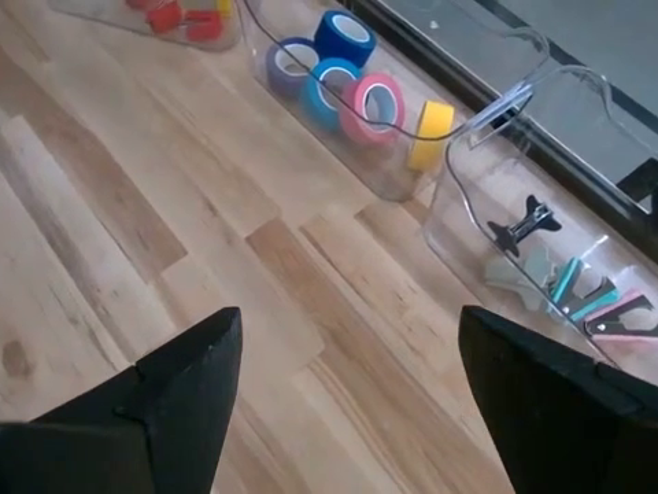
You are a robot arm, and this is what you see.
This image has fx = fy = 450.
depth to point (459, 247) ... 16 in
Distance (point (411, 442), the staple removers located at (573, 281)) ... 8 in
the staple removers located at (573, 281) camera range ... 15 in
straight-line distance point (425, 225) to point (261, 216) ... 6 in
